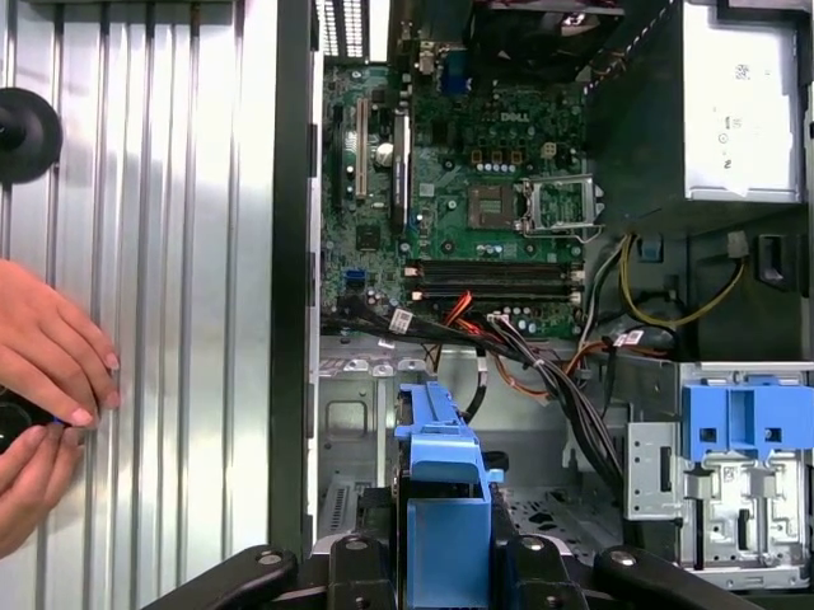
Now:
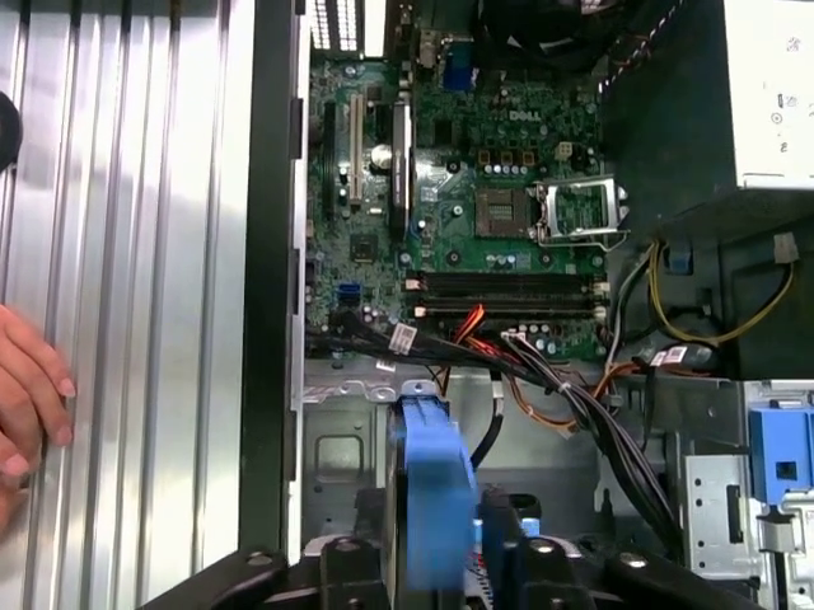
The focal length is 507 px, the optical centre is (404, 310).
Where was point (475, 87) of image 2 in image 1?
[469, 90]
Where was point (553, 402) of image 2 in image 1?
[531, 374]
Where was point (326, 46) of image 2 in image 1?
[334, 53]
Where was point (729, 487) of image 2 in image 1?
[662, 447]
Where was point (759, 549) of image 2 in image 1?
[684, 497]
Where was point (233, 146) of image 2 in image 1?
[250, 145]
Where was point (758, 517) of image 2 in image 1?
[685, 472]
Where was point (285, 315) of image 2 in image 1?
[304, 308]
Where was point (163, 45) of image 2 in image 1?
[184, 50]
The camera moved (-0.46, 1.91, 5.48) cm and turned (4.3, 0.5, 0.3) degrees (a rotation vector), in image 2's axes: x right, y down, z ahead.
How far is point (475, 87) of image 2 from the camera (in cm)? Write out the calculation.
Match in image 1: (469, 90)
Lens distortion: small
Without the rotation = (469, 90) rotated by (-4.3, -0.5, -0.3) degrees = (462, 134)
Shift in y = 134 - 87 = 47 px
Pixels from centre = 134 - 310 = -176 px
Depth = (focal length * move down - pixels from centre * move ahead) / shift = (507 * 1.91 - (-176) * 5.48) / 47 = (968.37 - (-964.48)) / 47 = 1932.85 / 47 = 41.1 cm
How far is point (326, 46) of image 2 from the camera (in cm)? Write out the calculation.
Match in image 1: (334, 53)
Lens distortion: small
Without the rotation = (334, 53) rotated by (-4.3, -0.5, -0.3) degrees = (331, 99)
Shift in y = 99 - 46 = 53 px
Pixels from centre = 99 - 310 = -211 px
Depth = (focal length * move down - pixels from centre * move ahead) / shift = (507 * 1.91 - (-211) * 5.48) / 53 = (968.37 - (-1156.28)) / 53 = 2124.65 / 53 = 40.1 cm
